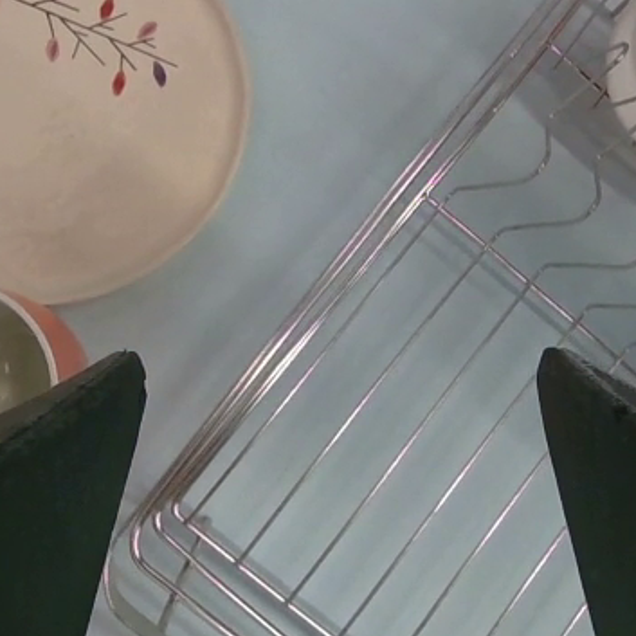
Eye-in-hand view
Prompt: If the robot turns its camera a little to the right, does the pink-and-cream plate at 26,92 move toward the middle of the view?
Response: No

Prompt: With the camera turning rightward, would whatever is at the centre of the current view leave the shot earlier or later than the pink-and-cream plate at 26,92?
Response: Later

